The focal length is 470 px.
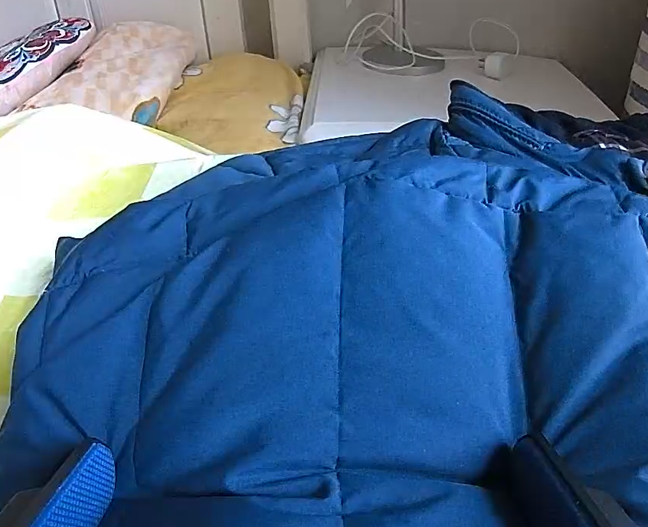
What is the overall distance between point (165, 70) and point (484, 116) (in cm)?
63.6

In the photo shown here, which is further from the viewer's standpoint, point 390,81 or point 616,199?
point 390,81

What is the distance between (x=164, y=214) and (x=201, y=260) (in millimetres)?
34

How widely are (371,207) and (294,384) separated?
0.190 ft

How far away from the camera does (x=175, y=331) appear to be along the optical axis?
0.116 metres

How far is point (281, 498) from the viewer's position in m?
0.087

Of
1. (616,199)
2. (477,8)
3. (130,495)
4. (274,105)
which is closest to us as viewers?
(130,495)

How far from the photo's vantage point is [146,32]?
76.1cm

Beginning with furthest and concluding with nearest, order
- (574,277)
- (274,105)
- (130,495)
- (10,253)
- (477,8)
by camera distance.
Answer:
(477,8) > (274,105) > (10,253) > (574,277) > (130,495)

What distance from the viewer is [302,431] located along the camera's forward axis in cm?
9.7

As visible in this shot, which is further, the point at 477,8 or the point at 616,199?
the point at 477,8

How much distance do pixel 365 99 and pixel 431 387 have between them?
2.081 feet

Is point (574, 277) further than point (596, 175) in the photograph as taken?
No

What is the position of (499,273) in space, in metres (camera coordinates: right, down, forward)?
(0.049, 0.002, 0.125)

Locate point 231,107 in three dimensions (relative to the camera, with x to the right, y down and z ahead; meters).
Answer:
(-0.138, -0.239, 0.684)

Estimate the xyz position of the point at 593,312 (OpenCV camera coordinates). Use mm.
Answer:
(72, 11, 112)

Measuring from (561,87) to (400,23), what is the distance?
31.8cm

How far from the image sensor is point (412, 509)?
3.39 inches

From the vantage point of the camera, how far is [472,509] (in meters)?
0.087

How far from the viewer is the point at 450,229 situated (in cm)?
13.1

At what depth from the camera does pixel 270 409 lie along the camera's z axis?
100 mm

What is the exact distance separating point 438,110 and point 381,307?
59.4 centimetres

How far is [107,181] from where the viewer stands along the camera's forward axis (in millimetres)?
260
